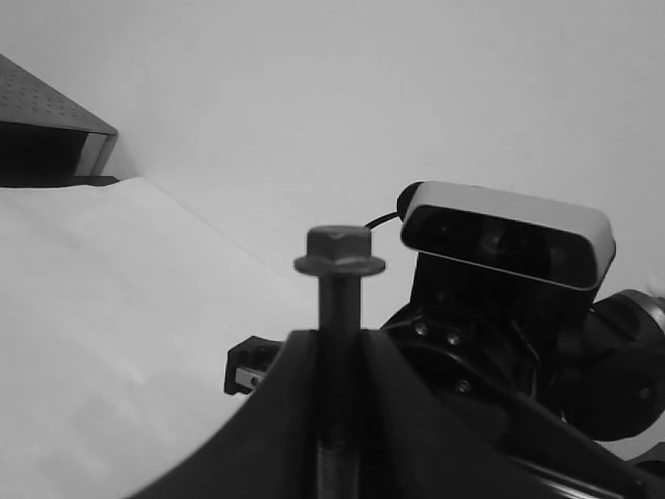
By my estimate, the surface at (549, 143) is 0.65 m from the camera.
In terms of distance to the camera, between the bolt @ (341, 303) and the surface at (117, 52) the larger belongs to the surface at (117, 52).
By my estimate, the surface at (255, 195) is 0.77 m from the camera.
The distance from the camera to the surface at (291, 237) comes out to 0.76 m.
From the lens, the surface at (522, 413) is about 0.16 m away.
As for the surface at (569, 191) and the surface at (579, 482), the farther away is the surface at (569, 191).
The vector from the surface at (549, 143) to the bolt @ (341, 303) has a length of 0.62 m.
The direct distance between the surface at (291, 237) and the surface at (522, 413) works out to 0.61 m.
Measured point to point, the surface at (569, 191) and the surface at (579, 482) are 0.57 m apart.
